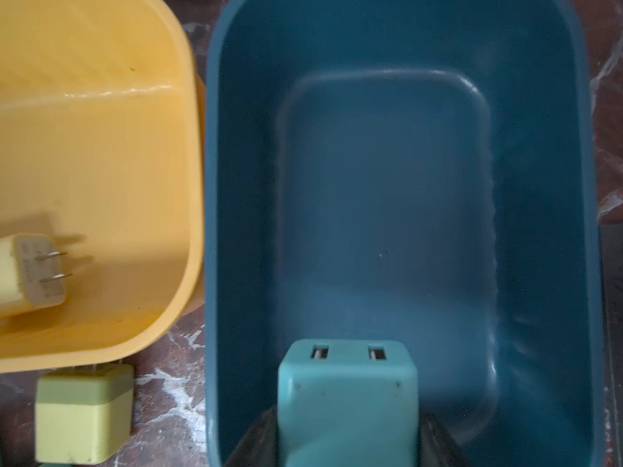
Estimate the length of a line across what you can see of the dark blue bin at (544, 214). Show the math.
Actual size ≈ 16.5 cm
Edges: (206, 250), (598, 250)
Size in pixels = 598 − 206 = 392 px
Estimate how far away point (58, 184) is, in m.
0.195
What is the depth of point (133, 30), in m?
0.156
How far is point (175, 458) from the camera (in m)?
0.192
